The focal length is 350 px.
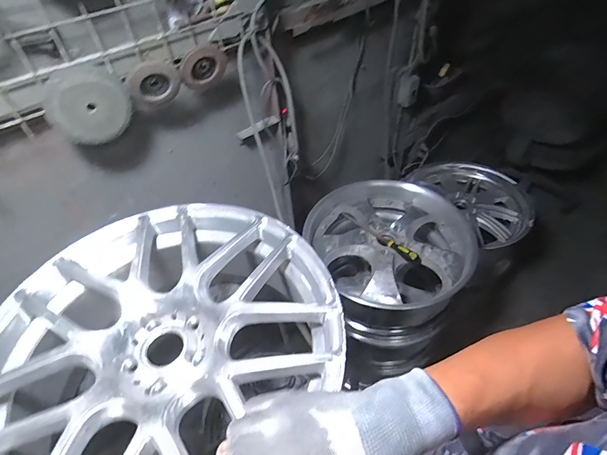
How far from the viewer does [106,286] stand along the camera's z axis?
0.553 meters

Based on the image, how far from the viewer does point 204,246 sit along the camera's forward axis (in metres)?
0.660

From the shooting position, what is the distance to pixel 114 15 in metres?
0.542

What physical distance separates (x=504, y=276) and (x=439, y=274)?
0.757m

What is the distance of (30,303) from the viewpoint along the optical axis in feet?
1.760

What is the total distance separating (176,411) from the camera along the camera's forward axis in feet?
1.414

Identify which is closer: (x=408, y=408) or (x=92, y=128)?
(x=408, y=408)

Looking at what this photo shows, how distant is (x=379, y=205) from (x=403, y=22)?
22.51 inches

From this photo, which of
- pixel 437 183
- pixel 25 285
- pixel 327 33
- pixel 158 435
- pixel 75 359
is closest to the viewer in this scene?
pixel 158 435

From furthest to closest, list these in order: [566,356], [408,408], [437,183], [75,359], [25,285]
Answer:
[437,183] > [25,285] > [75,359] > [566,356] > [408,408]

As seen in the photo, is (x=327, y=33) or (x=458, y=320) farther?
(x=458, y=320)

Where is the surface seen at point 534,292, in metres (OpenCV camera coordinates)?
(0.977, 0.276, 1.477)

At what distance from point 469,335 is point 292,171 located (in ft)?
3.696

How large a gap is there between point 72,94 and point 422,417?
0.646 meters

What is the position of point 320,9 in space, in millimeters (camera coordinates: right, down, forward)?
(38, -498, 797)

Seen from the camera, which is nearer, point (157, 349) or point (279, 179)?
point (157, 349)

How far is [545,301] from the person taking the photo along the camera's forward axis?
147.3cm

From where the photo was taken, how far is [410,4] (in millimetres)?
1037

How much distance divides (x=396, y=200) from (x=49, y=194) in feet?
2.994

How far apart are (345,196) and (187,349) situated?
730 millimetres

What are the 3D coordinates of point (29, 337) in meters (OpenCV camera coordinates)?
(-0.413, 0.166, 0.527)

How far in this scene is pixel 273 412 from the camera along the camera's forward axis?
26.3 cm

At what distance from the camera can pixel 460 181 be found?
139.3 centimetres
